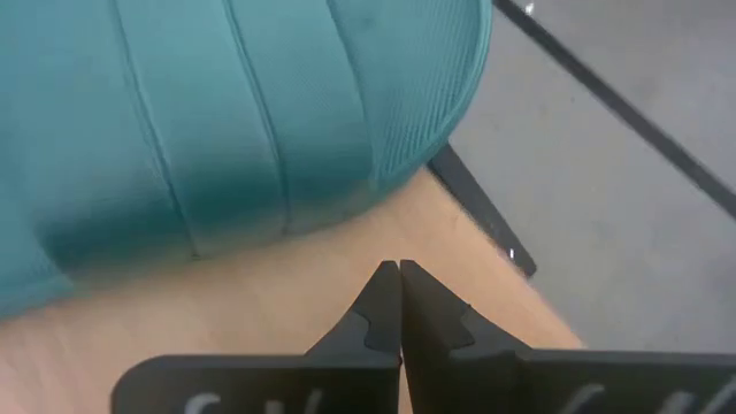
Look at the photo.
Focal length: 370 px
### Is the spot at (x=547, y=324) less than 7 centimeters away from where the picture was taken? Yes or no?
No

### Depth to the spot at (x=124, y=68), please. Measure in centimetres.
10.0 centimeters

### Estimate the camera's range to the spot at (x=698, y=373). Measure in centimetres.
3.6 centimeters

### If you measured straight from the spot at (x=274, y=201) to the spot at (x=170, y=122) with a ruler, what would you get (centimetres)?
3.3 centimeters

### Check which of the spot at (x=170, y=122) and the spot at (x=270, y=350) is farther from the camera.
The spot at (x=270, y=350)

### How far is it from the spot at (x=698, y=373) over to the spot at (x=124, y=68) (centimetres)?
12.8 centimeters

